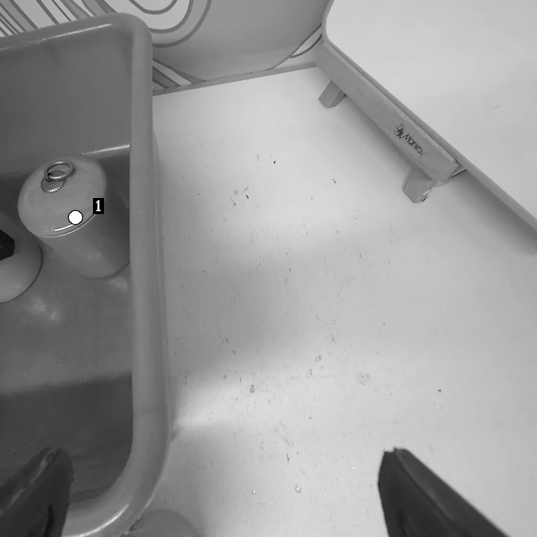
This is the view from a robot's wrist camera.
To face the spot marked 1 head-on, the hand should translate 13.4 cm to the left and 1.4 cm up.
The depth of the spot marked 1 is 27.2 cm.
